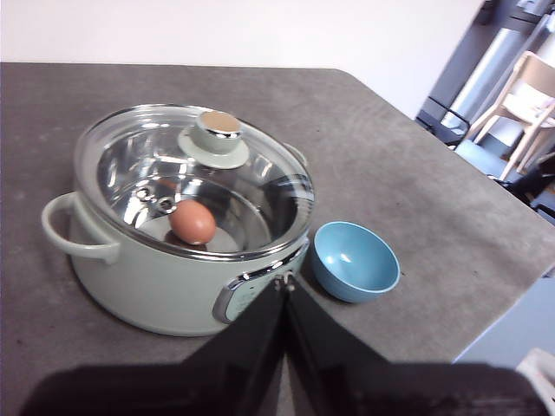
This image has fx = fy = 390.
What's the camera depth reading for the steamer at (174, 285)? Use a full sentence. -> From the lens, the steamer at (174, 285) is about 33.3 centimetres away.
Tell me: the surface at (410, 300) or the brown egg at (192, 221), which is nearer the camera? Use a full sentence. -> Between the surface at (410, 300) and the brown egg at (192, 221), the one that comes first in depth is the brown egg at (192, 221).
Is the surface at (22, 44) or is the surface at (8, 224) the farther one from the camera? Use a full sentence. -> Of the surface at (22, 44) and the surface at (8, 224), the more distant from the viewpoint is the surface at (22, 44).
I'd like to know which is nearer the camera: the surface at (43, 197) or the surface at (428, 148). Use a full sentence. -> Of the surface at (43, 197) and the surface at (428, 148), the shallower in depth is the surface at (43, 197).
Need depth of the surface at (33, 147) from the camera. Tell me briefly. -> The scene depth at the surface at (33, 147) is 54.7 centimetres.
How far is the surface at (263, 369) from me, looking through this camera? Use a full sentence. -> In camera coordinates, the surface at (263, 369) has a depth of 8.9 centimetres.
